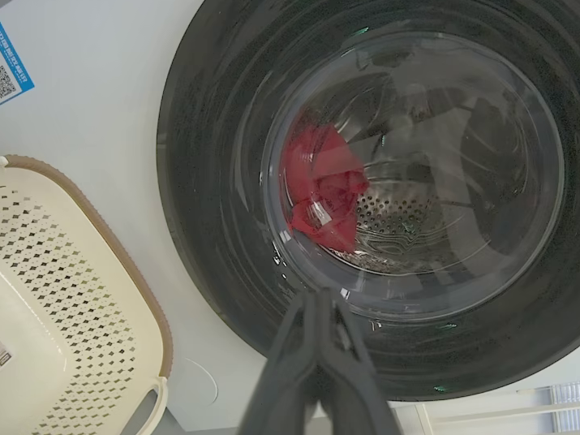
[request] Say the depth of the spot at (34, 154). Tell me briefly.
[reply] Its depth is about 448 millimetres.
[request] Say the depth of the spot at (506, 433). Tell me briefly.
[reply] Its depth is about 1189 millimetres.
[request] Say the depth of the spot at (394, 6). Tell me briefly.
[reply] Its depth is about 305 millimetres.
